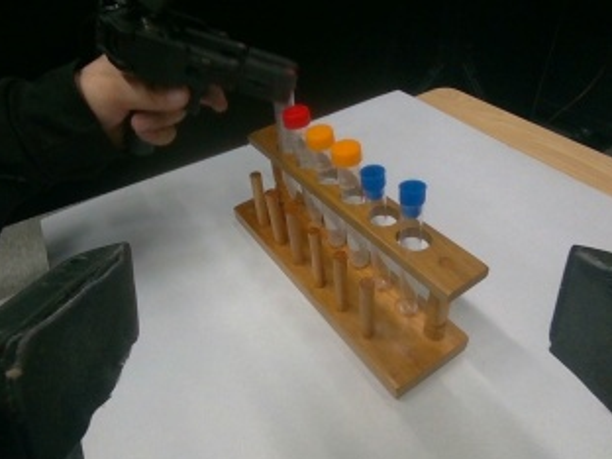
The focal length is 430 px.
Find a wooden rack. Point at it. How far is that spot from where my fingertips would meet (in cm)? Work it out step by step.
Where the fingertips would meet: at (333, 267), depth ≈ 11.2 cm
Wooden rack: at (403, 346), depth ≈ 29.7 cm
Ahead = object depth - fingertip depth = 29.7 - 11.2 = 18.5 cm
Right of the fingertips ≈ 6.4 cm
Down from the fingertips ≈ 6.9 cm
Distance = √(ahead² + right² + down²) = √(18.5² + 6.4² + 6.9²) = 20.8 cm
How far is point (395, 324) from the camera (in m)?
0.310
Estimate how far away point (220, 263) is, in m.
0.395
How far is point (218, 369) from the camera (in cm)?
31.3
